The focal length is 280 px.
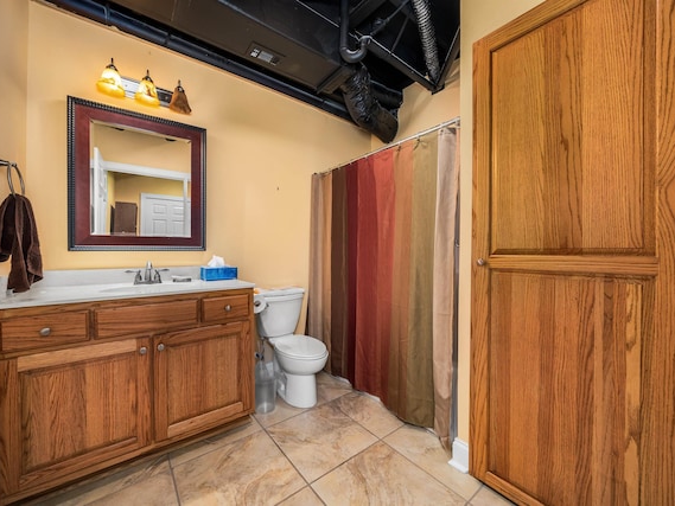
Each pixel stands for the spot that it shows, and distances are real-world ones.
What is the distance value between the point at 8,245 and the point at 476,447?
2.20 m

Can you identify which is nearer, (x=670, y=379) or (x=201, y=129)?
(x=670, y=379)

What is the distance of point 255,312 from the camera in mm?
1842

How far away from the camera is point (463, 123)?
1389mm

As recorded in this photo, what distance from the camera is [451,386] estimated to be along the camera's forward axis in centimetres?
151

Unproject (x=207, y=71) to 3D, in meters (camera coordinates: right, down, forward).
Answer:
(-0.94, -1.30, 1.95)

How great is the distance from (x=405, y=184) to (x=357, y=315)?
1007 mm

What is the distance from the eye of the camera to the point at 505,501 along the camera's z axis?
121cm

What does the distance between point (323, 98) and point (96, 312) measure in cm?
227

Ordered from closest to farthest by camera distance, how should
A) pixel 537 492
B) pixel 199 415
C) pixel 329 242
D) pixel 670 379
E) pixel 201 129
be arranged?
pixel 670 379, pixel 537 492, pixel 199 415, pixel 201 129, pixel 329 242

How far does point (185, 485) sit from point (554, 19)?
97.5 inches

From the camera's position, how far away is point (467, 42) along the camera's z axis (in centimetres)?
136

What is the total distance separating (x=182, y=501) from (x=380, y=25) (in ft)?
9.03

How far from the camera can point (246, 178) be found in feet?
7.01

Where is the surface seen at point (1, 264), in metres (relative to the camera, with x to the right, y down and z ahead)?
(-1.53, 0.05, 1.21)

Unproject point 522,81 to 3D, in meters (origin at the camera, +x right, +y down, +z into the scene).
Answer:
(0.75, -0.70, 1.14)

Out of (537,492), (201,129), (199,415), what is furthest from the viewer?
(201,129)

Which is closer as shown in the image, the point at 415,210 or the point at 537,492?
the point at 537,492

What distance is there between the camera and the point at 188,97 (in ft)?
6.18

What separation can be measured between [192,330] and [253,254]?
0.86 metres

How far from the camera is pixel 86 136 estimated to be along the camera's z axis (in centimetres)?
155

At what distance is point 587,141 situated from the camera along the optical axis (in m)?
0.99

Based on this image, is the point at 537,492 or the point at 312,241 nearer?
the point at 537,492
